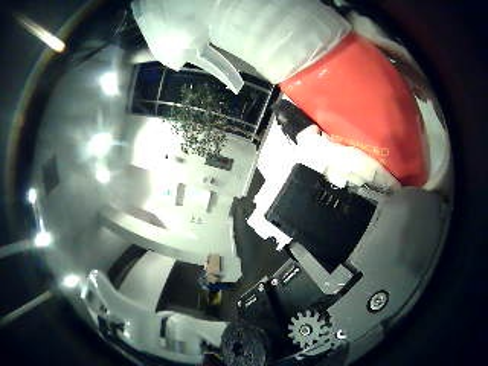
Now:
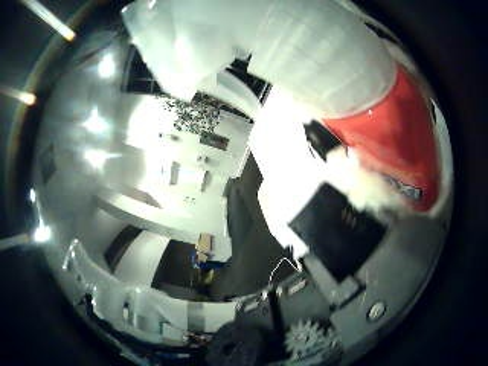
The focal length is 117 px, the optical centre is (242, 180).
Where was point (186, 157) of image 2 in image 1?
[192, 179]
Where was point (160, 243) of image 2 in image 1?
[166, 264]
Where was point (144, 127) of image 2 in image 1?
[150, 148]
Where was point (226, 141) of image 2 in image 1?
[231, 161]
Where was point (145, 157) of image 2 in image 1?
[151, 178]
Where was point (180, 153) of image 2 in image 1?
[186, 174]
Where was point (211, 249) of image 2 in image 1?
[220, 270]
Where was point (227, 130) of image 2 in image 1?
[232, 151]
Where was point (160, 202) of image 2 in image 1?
[166, 223]
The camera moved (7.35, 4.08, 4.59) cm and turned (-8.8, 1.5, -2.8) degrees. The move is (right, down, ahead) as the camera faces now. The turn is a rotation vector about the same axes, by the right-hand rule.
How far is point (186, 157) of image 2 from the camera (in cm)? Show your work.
Same point in image 1: (192, 179)
Lens distortion: small
Corrected for the turn = (192, 179) rotated by (8.8, -1.5, 2.8) degrees = (188, 158)
Disparity in x = 188 − 186 = 2 px, too small to triangulate
Estimated depth ≈ 310.9 cm
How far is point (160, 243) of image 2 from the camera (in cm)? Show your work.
Same point in image 1: (166, 264)
Lens distortion: too large to triangulate
Estimated depth ≈ 346.3 cm
